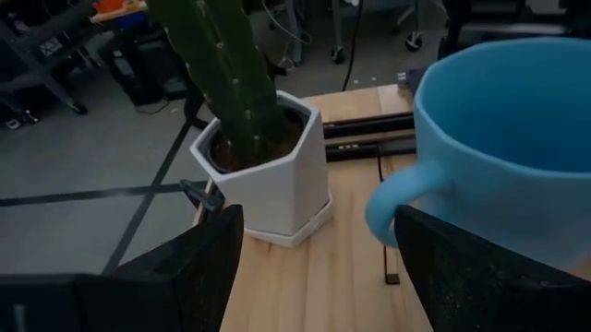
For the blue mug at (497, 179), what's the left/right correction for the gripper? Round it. Something like 2 in right.
